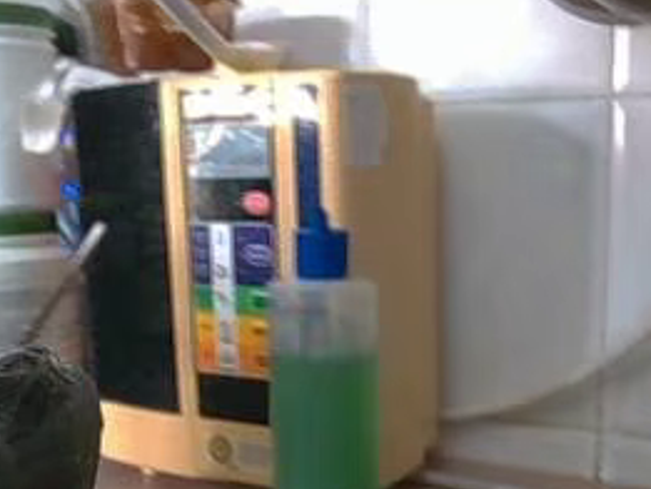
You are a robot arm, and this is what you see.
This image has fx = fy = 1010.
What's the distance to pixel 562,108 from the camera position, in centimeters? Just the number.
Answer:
71.8
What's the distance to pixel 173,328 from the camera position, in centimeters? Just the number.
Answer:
68.0
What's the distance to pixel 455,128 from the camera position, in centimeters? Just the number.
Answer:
75.8
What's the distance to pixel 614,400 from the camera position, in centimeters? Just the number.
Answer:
70.9
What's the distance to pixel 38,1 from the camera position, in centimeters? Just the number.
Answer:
94.3
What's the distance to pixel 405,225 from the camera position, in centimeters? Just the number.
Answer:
67.9
